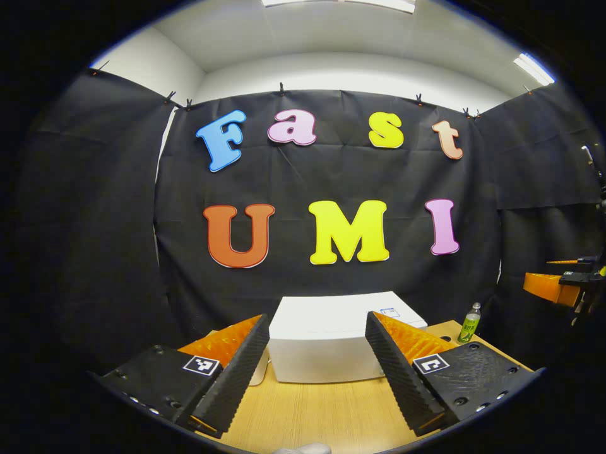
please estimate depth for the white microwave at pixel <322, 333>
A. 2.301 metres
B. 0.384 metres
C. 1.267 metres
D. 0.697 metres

B

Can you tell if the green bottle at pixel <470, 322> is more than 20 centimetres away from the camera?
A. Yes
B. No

A

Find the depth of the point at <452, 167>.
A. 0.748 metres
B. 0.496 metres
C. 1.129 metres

A

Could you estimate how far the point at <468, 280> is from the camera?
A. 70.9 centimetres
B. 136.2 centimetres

A

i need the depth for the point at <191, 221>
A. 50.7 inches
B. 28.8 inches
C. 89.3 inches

B

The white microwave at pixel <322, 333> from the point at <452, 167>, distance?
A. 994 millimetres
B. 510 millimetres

A

